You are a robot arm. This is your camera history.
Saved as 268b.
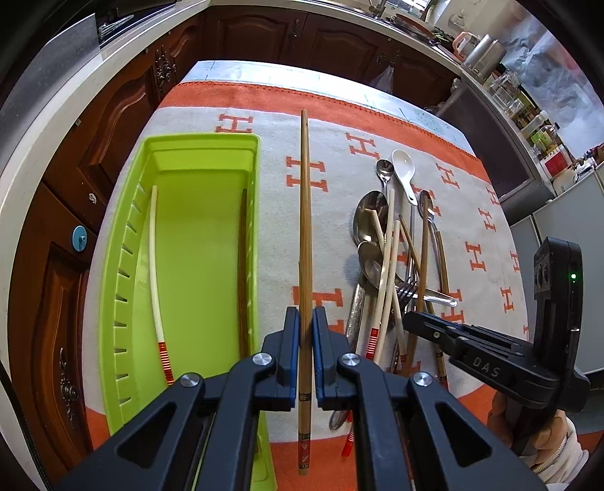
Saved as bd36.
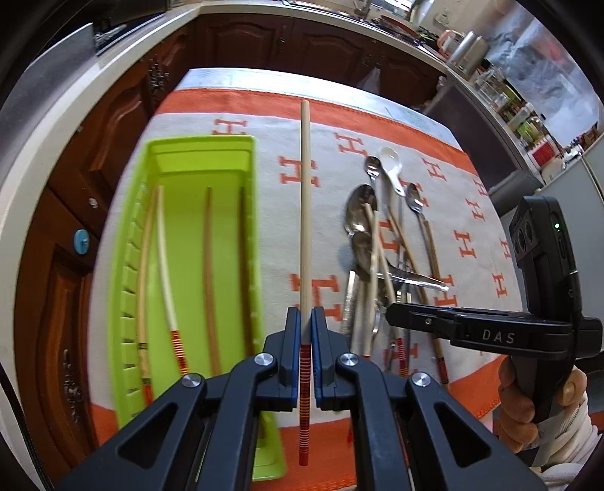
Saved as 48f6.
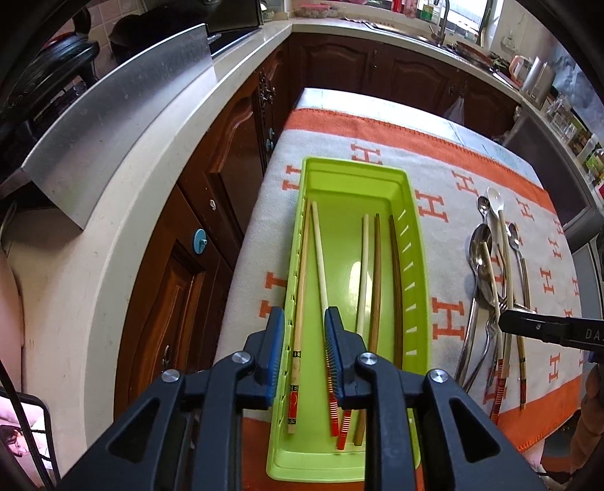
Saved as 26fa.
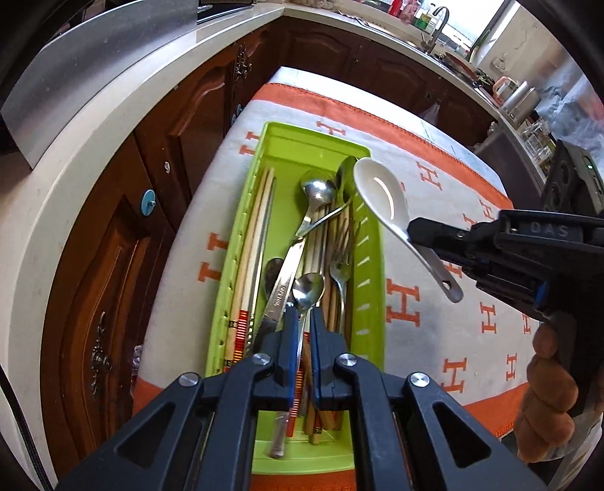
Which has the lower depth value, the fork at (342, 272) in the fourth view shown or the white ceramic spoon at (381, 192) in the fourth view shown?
the white ceramic spoon

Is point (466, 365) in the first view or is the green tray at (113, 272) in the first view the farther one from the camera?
the green tray at (113, 272) in the first view

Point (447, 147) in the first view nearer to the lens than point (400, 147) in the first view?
nope

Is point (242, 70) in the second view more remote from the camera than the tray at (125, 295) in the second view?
yep

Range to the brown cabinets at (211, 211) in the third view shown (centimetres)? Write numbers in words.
thirty-five centimetres

